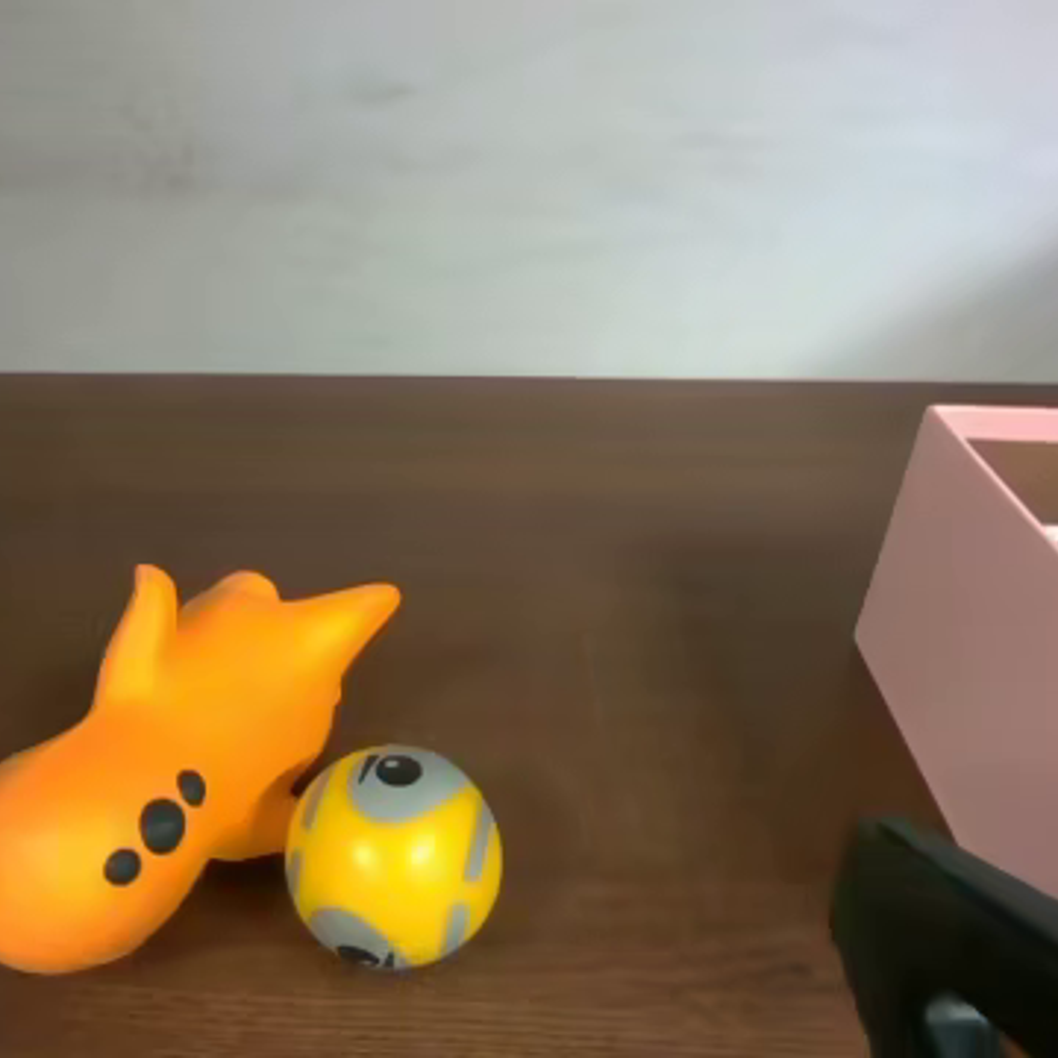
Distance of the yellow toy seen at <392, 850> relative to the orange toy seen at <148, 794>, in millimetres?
64 mm
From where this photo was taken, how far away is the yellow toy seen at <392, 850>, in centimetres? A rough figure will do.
24 cm
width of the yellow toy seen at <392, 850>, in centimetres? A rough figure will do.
6 cm
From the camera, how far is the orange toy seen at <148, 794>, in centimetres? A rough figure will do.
24 cm
